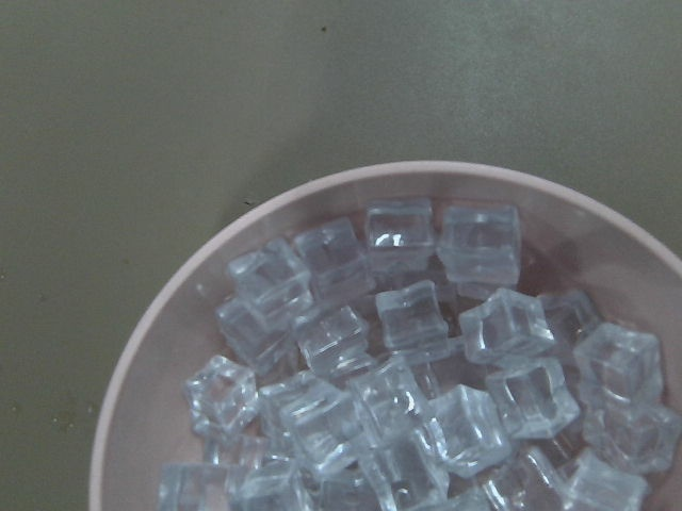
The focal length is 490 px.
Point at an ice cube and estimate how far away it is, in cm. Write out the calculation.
Location: (619, 359)
Opposite edges: (614, 324), (622, 402)
Span in pixels = sqrt((622 - 614)**2 + (402 - 324)**2) = 78 px
Real span ~ 2.7 cm
Depth = focal length * real span / span in pixels = 490 * 2.7 / 78 = 17.0 cm
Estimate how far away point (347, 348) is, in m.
0.183
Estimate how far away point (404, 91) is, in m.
0.246
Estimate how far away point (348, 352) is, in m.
0.182
